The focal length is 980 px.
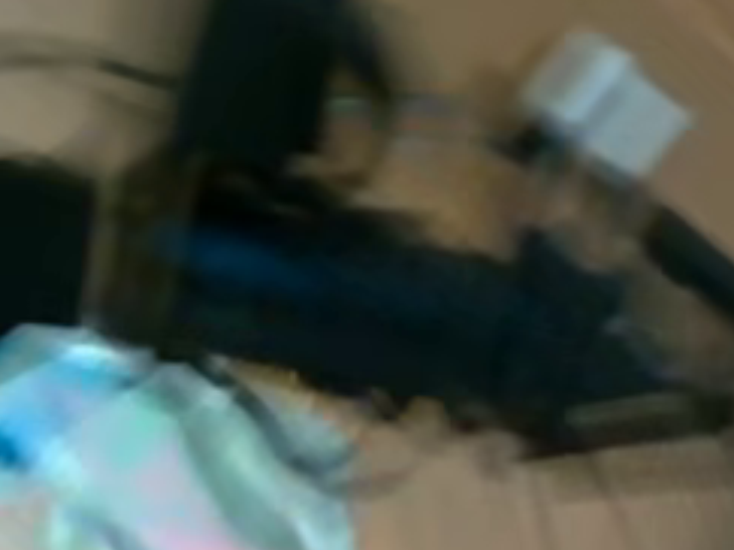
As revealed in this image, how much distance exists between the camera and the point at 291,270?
0.292 meters

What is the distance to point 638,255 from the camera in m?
0.260

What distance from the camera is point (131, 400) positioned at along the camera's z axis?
90.4cm

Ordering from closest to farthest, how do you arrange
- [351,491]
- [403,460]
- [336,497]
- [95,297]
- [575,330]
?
[575,330], [95,297], [403,460], [351,491], [336,497]

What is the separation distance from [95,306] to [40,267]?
19 mm

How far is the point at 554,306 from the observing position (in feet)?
0.844

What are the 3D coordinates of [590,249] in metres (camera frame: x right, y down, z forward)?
(0.061, -0.007, 0.263)

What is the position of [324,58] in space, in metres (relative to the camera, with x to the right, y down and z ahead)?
(-0.011, -0.060, 0.275)

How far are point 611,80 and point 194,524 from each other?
77.5cm

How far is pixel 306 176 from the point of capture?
0.296m

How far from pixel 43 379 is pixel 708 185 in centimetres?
64.0

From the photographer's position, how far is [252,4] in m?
0.271

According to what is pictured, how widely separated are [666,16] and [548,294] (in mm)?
348

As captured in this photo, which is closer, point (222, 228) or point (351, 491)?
point (222, 228)

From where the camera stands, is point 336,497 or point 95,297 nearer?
point 95,297

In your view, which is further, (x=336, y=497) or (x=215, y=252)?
(x=336, y=497)

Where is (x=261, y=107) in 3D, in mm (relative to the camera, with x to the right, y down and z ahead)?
(-29, -47, 283)

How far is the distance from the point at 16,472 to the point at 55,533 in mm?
79

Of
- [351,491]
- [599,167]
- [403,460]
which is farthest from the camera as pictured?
[351,491]

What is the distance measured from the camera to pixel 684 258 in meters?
0.256

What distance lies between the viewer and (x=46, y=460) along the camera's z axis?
0.933m

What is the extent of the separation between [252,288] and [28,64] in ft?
1.677

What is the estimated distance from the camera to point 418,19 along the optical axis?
71.6cm
